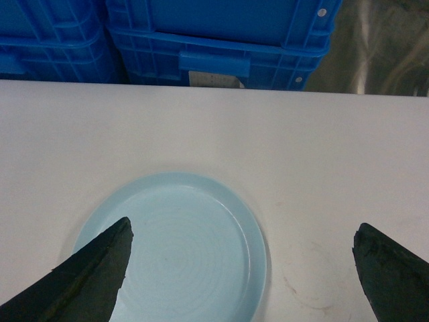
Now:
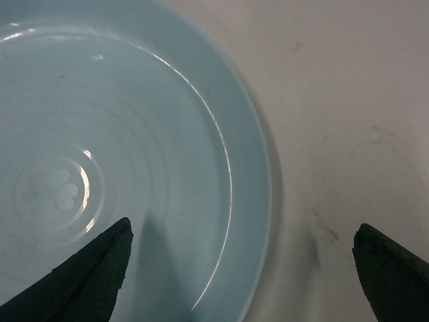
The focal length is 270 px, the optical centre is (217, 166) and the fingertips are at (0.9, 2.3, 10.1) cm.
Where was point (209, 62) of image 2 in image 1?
[241, 210]
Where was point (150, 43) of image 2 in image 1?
[216, 197]
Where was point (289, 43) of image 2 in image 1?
[275, 202]
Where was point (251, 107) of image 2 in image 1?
[258, 229]
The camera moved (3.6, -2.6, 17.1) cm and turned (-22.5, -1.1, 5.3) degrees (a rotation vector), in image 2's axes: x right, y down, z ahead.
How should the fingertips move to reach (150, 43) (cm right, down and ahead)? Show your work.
Same point in image 1: (216, 197)
Lens distortion: small
With the camera's turn undone = (216, 197) rotated by (22.5, 1.1, -5.3) degrees = (219, 89)
Shift in x = 219 − 150 = 69 px
Pixels from centre = 219 − 217 = 2 px
Depth = (focal length × move right − pixels from centre × move ahead) ÷ shift = (270 × 3.6 − 2 × 17.1) ÷ 69 = (972 − 34.2) ÷ 69 = 937.8 ÷ 69 = 13.6 cm
Right of the camera = (x − centre x) × depth ÷ focal length = (150 − 217) × 13.6 ÷ 270 = -3.4 cm
Down from the camera = (y − centre y) × depth ÷ focal length = (43 − 166) × 13.6 ÷ 270 = -6.2 cm
From the fingertips = (right, down, depth) − fingertips = (-3.4, -6.2, 13.6) − (0.9, 2.3, 10.1) = (-4.3, -8.5, 3.5) cm
Would closing now pinch that exact spot? no
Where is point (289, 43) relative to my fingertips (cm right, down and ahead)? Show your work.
Same point in image 1: (275, 202)
Lens distortion: small
With the camera's turn undone = (275, 202) rotated by (22.5, 1.1, -5.3) degrees = (280, 88)
Shift in y = 88 − 43 = 45 px
Pixels from centre = 88 − 166 = -78 px
Depth = (focal length × move down − pixels from centre × move ahead) ÷ shift = (270 × (-2.6) − (-78) × 17.1) ÷ 45 = (-702 − (-1333.8)) ÷ 45 = 631.8 ÷ 45 = 14.0 cm
Right of the camera = (x − centre x) × depth ÷ focal length = (289 − 217) × 14.0 ÷ 270 = 3.7 cm
Down from the camera = (y − centre y) × depth ÷ focal length = (43 − 166) × 14.0 ÷ 270 = -6.4 cm
From the fingertips = (right, down, depth) − fingertips = (3.7, -6.4, 14.0) − (0.9, 2.3, 10.1) = (2.8, -8.7, 3.9) cm
Would closing now pinch that exact spot? no
